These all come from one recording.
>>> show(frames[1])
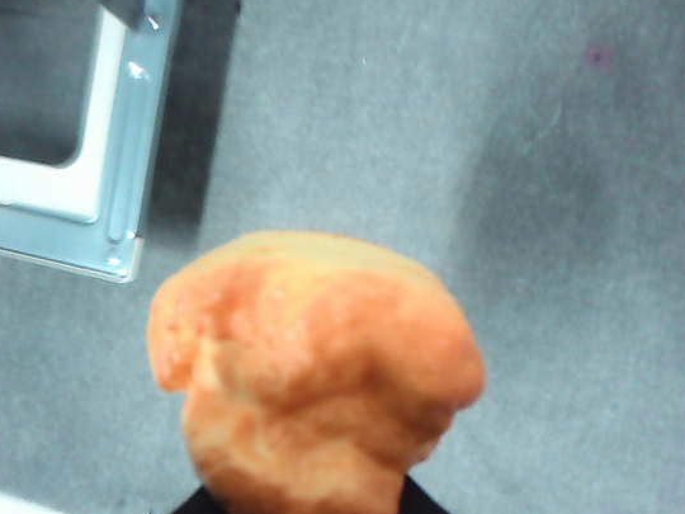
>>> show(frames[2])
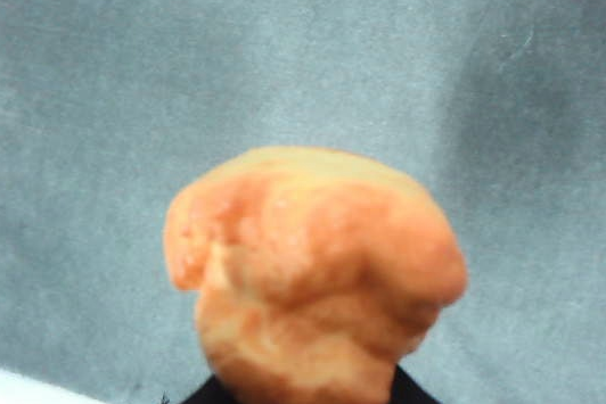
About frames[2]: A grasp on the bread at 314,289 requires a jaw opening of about 5 cm.
